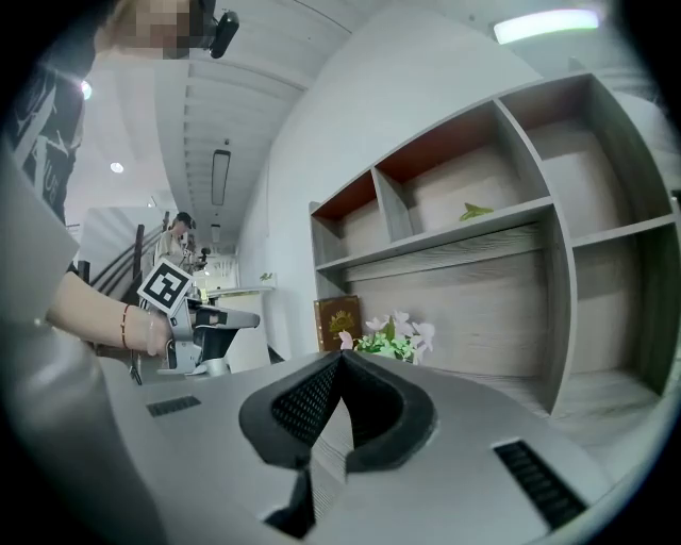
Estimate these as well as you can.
less depth (pixel [254, 307] vs pixel [337, 185]): pixel [337, 185]
less depth (pixel [260, 162] vs pixel [281, 318]): pixel [281, 318]
less depth (pixel [276, 178] vs pixel [209, 159]): pixel [276, 178]
pixel [334, 139] distance from lens: 0.7 m
true distance pixel [254, 307] to pixel [209, 159]: 2.4 m
